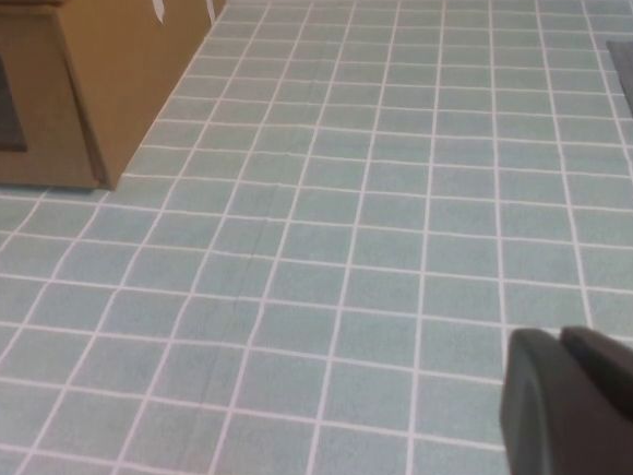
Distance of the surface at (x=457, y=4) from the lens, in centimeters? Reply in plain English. Estimated at 73.4 centimetres.
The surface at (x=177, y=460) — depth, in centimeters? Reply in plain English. Roughly 32.9 centimetres from the viewpoint.
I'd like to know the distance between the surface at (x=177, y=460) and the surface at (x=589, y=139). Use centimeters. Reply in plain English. Best guess: 39.7 centimetres.
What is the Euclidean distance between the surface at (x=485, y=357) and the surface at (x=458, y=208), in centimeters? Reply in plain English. approx 13.4 centimetres
